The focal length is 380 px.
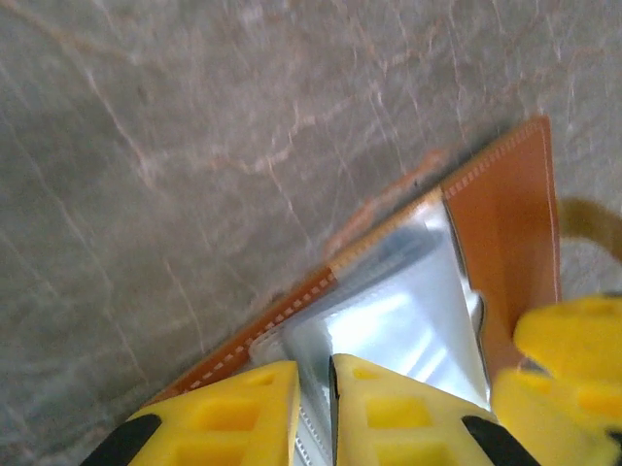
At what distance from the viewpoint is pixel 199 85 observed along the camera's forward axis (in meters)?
0.079

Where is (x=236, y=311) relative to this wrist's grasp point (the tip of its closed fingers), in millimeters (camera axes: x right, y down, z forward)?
(-18, -16, -2)

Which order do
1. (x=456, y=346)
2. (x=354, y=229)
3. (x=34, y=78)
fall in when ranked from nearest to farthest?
(x=34, y=78), (x=354, y=229), (x=456, y=346)

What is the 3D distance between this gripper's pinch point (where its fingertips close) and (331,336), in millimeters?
13

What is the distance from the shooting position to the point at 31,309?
0.069 metres

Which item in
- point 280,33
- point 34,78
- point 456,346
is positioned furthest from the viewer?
point 456,346

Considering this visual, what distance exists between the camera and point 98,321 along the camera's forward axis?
76 mm

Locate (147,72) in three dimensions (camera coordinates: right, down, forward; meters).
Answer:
(-0.031, -0.031, 0.073)

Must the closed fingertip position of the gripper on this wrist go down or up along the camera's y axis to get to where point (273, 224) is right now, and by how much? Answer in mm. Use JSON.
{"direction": "up", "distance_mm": 37}

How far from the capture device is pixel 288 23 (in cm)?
8.7

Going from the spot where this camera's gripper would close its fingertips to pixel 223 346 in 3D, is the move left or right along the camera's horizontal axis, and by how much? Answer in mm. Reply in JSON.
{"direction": "left", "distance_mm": 21}

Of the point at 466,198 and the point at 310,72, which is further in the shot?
the point at 466,198

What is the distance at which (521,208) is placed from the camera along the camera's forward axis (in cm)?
14.5

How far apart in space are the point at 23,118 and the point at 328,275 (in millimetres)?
73

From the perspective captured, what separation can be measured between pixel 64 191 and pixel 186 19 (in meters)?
0.041

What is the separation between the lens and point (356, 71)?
99mm

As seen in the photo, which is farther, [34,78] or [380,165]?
[380,165]

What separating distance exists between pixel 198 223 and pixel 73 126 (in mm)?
29

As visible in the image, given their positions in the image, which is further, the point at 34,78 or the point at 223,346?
the point at 223,346

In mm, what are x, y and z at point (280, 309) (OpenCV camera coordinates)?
(-7, 19, 97)

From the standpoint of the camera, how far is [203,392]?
0.072 m

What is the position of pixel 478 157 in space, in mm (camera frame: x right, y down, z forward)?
(59, -26, 129)

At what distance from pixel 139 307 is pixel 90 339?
1.1cm

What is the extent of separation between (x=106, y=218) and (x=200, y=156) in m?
0.022

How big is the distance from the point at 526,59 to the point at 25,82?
0.152 metres

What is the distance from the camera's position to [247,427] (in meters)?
0.069

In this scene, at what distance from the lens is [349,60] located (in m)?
0.097
